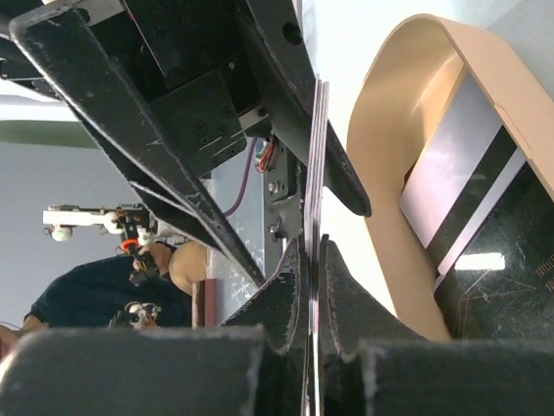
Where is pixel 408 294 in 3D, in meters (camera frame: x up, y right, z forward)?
(-0.042, 0.065, 0.202)

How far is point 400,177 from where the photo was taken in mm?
245

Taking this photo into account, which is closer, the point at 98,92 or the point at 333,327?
the point at 333,327

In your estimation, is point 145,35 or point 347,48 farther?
point 347,48

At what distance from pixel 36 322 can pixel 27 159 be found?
1130 millimetres

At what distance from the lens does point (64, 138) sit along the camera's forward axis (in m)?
2.124

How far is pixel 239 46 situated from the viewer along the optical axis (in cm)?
18.0

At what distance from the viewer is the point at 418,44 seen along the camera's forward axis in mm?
205

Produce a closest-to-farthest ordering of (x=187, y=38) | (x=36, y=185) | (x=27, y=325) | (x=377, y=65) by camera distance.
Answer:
(x=187, y=38), (x=377, y=65), (x=27, y=325), (x=36, y=185)

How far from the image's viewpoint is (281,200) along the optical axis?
469 mm

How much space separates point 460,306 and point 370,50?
20.3cm

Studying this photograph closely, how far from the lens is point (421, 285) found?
0.208m

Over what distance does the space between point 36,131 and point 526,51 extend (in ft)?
7.591

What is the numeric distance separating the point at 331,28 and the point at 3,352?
111.6 cm

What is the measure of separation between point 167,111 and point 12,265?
2.052m

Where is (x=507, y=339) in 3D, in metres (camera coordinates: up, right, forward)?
(-0.052, 0.091, 0.160)

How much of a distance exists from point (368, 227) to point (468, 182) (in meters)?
0.059

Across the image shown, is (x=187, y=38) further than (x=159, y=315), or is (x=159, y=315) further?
(x=159, y=315)

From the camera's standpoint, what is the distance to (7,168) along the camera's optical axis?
2004 millimetres

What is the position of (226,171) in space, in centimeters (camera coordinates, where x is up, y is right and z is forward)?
(6.6, -8.8, 76.3)

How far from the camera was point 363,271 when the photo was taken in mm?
312

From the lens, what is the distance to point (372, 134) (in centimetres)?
24.5

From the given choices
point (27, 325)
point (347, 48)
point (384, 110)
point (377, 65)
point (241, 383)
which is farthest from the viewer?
point (27, 325)
